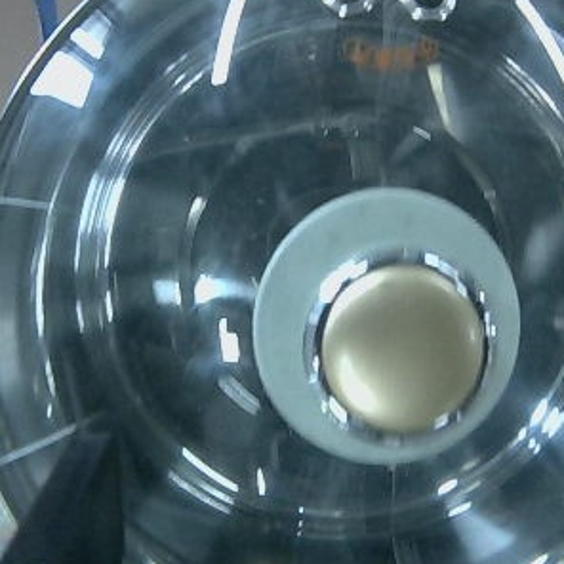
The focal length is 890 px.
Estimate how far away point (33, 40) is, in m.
0.383
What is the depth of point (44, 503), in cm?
12.2
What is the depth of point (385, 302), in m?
0.202
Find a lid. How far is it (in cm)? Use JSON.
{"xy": [366, 204], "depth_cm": 21.1}
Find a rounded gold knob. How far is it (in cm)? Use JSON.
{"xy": [404, 342], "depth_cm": 20.2}
